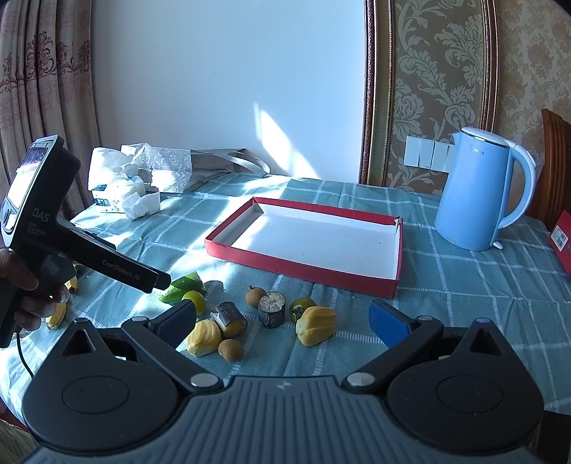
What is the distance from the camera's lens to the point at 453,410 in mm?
40

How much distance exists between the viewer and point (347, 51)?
0.649m

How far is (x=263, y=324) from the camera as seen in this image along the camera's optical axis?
1.069ft

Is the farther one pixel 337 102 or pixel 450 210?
pixel 337 102

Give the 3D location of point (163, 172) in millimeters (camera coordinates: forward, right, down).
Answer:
(676, -335, -181)

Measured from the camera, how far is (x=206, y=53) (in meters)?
0.762

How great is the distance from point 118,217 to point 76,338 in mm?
635

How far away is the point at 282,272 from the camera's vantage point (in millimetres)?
403

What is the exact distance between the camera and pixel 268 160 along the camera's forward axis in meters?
0.936

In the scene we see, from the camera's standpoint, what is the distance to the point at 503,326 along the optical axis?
283 mm

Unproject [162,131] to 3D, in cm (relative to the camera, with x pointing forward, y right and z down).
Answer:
(98.1, -51.1, -44.8)

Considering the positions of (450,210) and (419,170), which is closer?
(450,210)

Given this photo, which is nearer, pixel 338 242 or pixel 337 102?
pixel 338 242

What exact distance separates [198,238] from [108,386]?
471mm

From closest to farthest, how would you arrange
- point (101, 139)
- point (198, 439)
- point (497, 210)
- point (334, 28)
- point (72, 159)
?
point (198, 439) → point (72, 159) → point (497, 210) → point (334, 28) → point (101, 139)

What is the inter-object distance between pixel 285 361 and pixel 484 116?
0.807 metres

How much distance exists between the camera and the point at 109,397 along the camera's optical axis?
4.2 cm

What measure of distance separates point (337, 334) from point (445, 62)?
2.453 feet

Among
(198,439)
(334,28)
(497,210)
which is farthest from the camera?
(334,28)

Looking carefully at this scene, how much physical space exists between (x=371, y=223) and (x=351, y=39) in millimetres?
586

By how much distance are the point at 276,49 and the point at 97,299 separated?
840 millimetres

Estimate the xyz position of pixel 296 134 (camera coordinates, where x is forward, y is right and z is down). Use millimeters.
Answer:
(855, 43, -349)

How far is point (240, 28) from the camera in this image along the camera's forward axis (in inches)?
27.04
